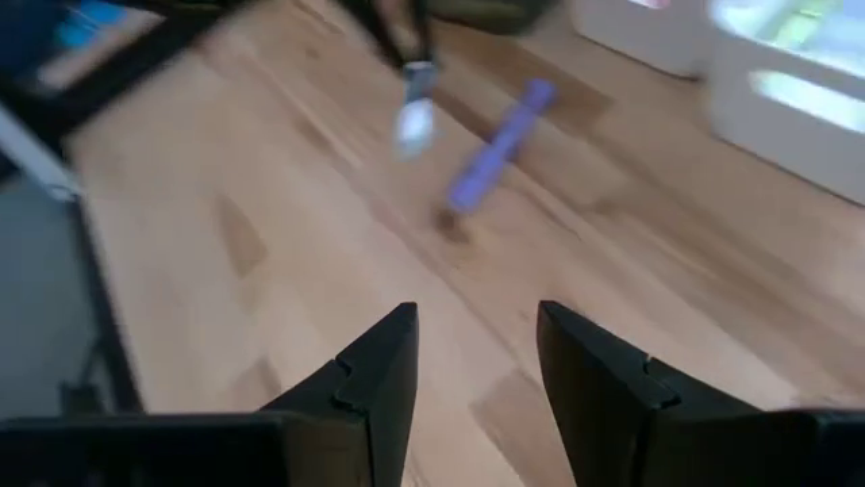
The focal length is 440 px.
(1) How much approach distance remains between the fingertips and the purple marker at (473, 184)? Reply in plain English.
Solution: Around 20.5 cm forward.
